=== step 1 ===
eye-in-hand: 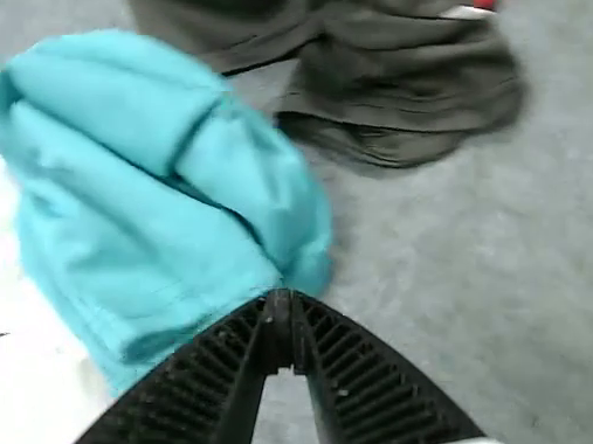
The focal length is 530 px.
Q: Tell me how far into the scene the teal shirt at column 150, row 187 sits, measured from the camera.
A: The depth is 22.9 cm.
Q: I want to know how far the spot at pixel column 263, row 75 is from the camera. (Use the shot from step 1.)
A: Its depth is about 30.3 cm.
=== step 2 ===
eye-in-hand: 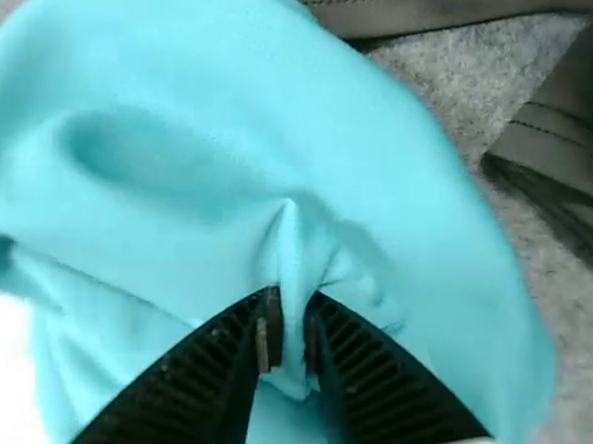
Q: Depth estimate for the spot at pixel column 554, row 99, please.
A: Somewhere near 14.3 cm.
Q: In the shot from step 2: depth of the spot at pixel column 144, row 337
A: Looks like 15.0 cm.
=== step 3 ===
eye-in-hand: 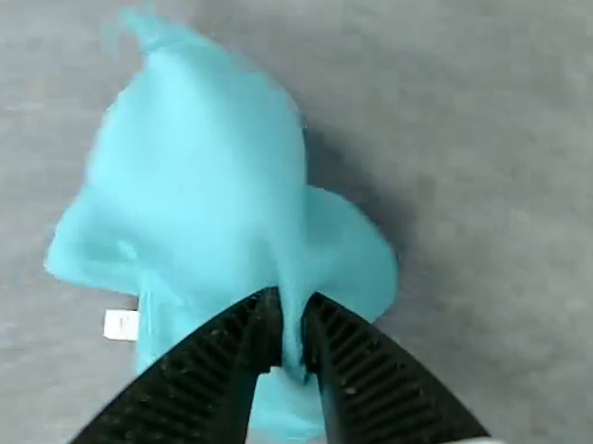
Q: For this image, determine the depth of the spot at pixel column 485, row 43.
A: Around 28.4 cm.
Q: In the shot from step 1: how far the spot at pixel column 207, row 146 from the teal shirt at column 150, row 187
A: Estimated: 3.0 cm.
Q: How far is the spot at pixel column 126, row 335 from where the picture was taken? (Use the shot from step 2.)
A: Close to 15.0 cm.
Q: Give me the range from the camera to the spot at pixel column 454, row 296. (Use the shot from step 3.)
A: The camera is 28.5 cm from the spot at pixel column 454, row 296.
